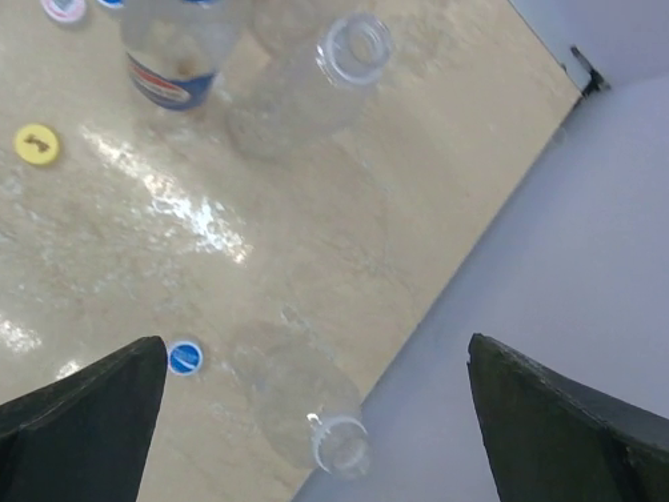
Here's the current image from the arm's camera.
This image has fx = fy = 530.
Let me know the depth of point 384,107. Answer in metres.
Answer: 0.493 metres.
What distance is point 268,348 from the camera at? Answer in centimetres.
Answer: 46.3 centimetres.
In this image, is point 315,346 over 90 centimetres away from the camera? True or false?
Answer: False.
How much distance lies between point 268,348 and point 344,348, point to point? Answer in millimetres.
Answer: 73 millimetres.
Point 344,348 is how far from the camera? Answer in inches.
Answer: 19.3 inches.
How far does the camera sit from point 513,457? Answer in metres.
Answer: 0.113 metres.
